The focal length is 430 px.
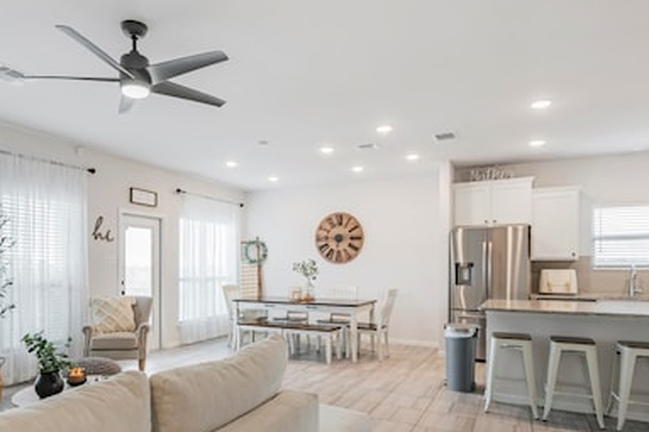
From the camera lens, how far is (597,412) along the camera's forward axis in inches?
135

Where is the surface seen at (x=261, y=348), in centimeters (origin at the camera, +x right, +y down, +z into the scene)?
(-25, 51, 159)

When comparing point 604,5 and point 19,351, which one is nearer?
point 604,5

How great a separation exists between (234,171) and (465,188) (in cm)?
334

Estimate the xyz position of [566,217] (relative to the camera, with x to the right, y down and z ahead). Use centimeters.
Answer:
(307, 8, 609)

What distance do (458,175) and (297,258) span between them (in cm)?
292

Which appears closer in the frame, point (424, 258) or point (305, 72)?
point (305, 72)

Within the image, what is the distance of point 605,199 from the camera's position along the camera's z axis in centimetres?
623

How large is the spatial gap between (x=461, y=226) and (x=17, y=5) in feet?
18.2

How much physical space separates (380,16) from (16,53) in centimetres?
240

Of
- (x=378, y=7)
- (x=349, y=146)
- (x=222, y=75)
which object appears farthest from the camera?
(x=349, y=146)

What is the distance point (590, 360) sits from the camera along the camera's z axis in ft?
11.4

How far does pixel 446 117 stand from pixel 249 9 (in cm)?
251

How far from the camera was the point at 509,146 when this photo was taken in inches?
222

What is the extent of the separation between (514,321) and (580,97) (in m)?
1.99

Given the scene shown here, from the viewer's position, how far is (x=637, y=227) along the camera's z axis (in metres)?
6.08

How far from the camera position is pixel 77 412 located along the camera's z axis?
838 millimetres

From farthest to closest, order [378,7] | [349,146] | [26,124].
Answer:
[349,146]
[26,124]
[378,7]

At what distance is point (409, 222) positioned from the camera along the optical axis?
7017 mm

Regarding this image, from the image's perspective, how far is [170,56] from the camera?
3.05 meters

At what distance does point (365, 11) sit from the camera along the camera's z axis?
265 centimetres

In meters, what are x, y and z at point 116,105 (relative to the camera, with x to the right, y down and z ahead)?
(-1.92, -0.99, 3.84)

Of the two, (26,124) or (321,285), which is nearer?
(26,124)
